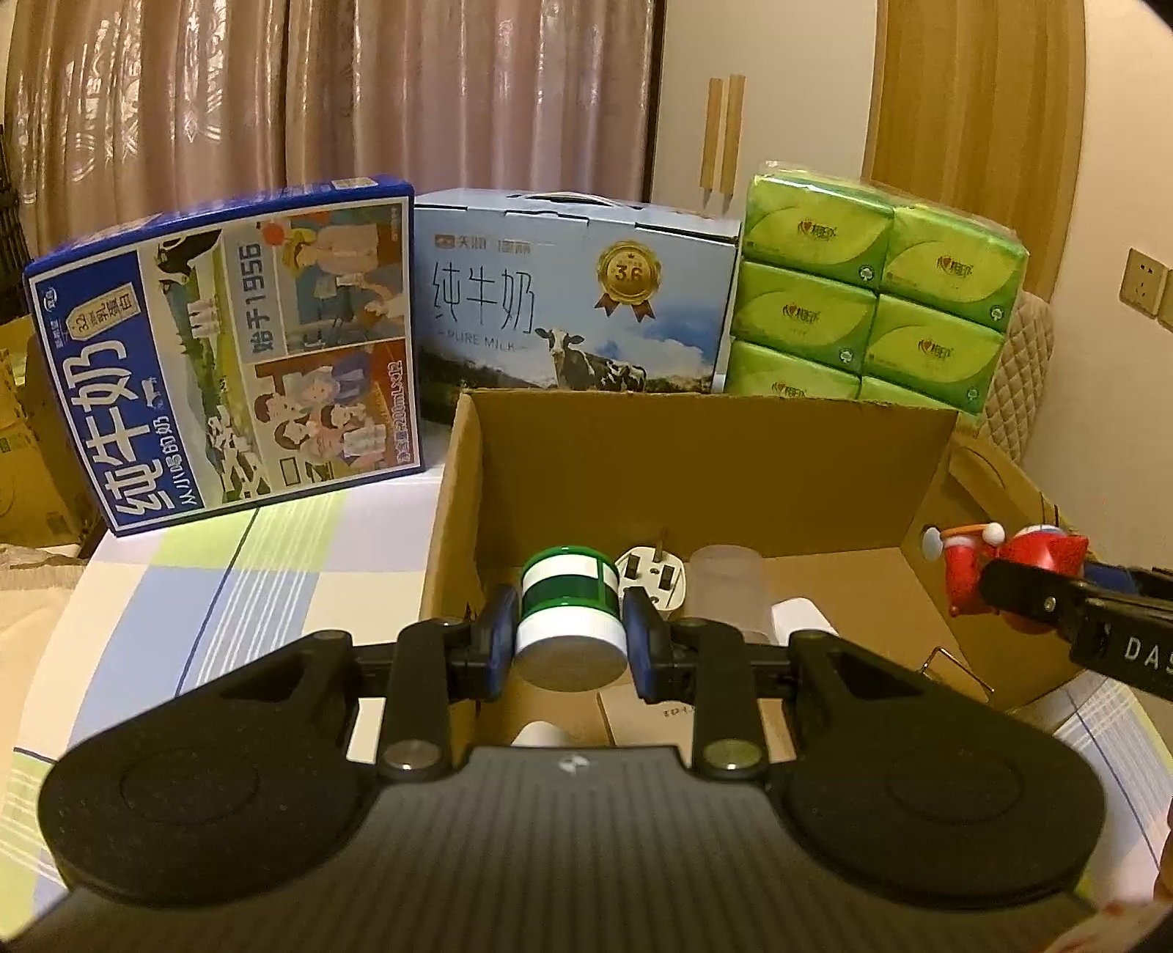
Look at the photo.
Input: Tell me the actual length of the green-and-white container @ <572, 640>. [cm]
Output: ~4 cm
Input: Could you tell me how far apart the green tissue pack @ <816, 319> and the green-and-white container @ <572, 640> really are? [cm]
Output: ~43 cm
